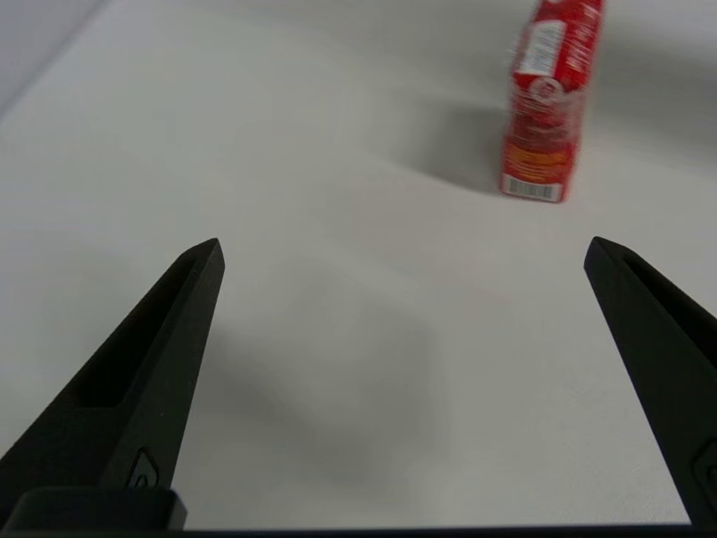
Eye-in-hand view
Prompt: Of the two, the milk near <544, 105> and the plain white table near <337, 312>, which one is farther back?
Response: the plain white table

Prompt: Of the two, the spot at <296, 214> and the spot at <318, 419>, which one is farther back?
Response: the spot at <296, 214>

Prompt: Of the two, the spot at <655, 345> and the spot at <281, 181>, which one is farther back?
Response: the spot at <281, 181>

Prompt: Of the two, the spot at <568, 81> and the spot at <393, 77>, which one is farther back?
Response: the spot at <393, 77>

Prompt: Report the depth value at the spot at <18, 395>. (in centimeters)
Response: 29.1 cm

